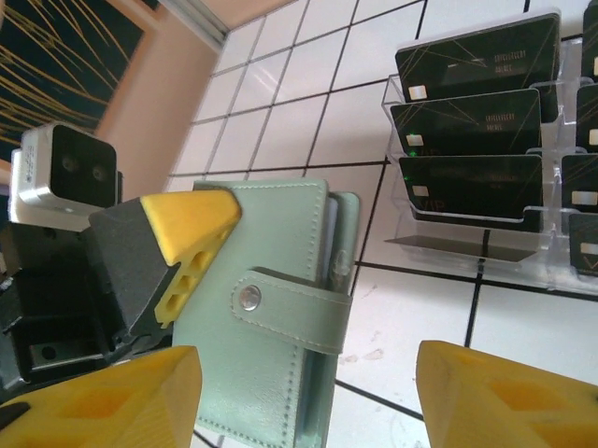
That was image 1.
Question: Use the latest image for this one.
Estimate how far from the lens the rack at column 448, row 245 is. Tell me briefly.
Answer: 282mm from the camera.

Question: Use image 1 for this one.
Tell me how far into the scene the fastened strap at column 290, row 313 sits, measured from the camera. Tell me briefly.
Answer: Around 138mm.

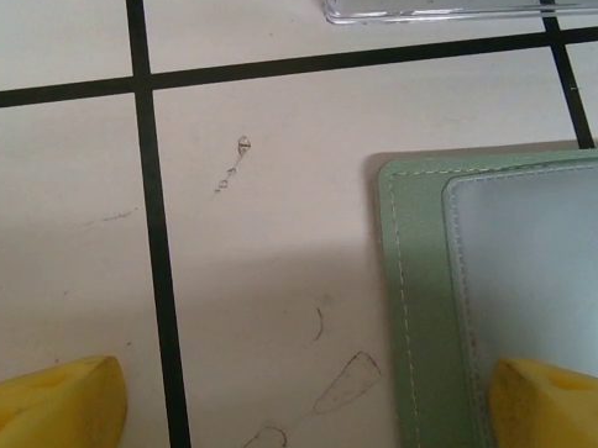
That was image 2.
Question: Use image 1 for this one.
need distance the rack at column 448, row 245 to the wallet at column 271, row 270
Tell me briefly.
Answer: Roughly 182mm.

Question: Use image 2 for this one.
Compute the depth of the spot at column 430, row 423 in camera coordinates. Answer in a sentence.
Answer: The depth is 99mm.

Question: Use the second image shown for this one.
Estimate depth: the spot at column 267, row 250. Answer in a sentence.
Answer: The spot at column 267, row 250 sits about 103mm away.

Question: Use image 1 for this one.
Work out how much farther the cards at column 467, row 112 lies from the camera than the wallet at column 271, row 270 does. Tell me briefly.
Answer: Just about 64mm.

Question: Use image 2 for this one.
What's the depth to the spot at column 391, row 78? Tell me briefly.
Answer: 112mm, roughly.

